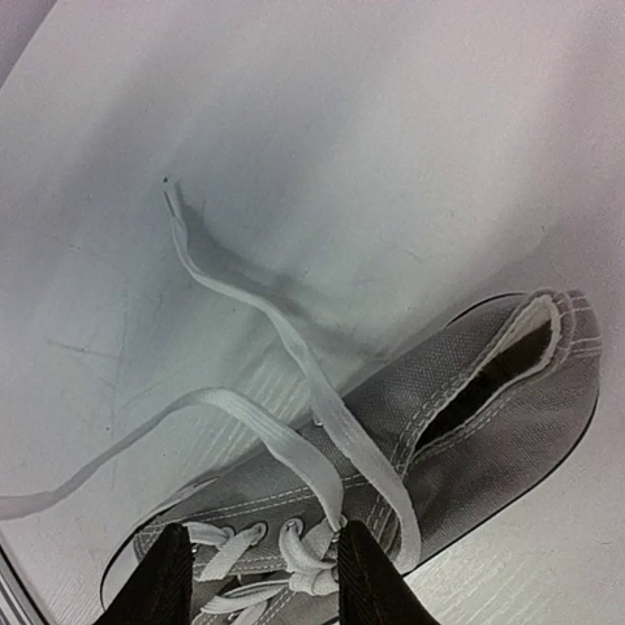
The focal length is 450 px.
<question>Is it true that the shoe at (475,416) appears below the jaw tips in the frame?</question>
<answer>no</answer>
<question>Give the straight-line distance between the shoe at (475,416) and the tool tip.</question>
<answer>69 mm</answer>
